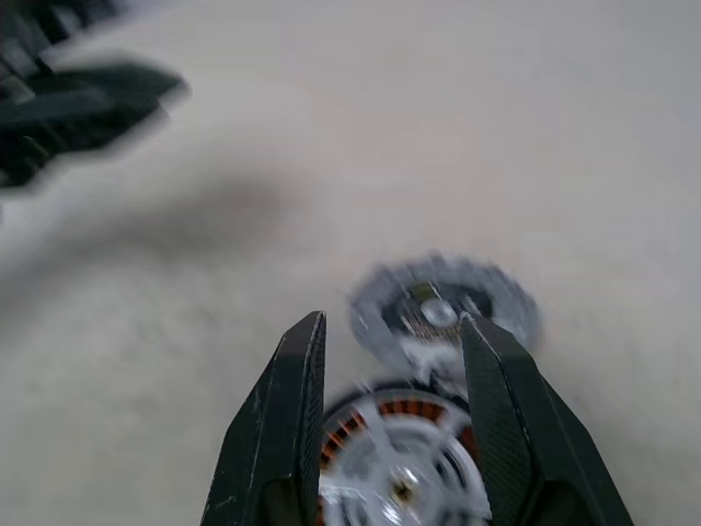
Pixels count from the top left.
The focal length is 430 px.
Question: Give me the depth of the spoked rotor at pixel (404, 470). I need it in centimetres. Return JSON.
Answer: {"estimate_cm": 14.9}

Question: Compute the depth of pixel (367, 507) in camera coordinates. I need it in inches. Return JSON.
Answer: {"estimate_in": 5.6}

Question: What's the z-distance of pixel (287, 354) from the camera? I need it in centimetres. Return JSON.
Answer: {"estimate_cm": 8.1}

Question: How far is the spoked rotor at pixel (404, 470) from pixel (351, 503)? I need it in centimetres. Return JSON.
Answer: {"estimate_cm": 2.1}

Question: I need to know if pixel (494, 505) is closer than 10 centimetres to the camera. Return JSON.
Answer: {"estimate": true}

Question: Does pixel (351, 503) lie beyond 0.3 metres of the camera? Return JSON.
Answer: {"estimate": false}

